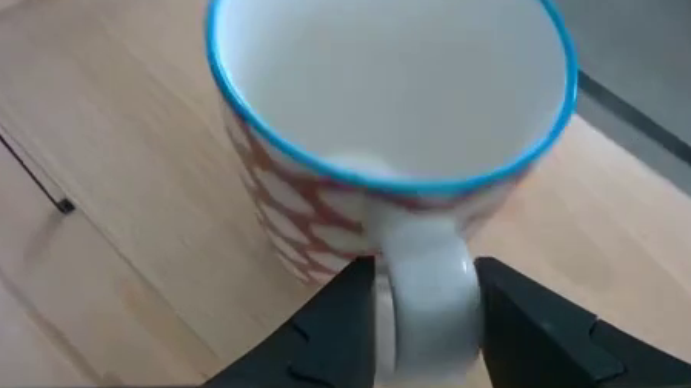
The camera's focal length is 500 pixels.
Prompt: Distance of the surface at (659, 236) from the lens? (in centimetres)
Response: 21.2 cm

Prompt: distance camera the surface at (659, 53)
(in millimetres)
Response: 1765 mm

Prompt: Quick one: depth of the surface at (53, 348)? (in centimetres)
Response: 31.7 cm

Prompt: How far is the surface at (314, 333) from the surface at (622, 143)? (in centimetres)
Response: 172.7 cm

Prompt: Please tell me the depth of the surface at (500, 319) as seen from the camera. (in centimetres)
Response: 8.9 cm

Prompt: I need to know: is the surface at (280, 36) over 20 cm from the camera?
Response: nope

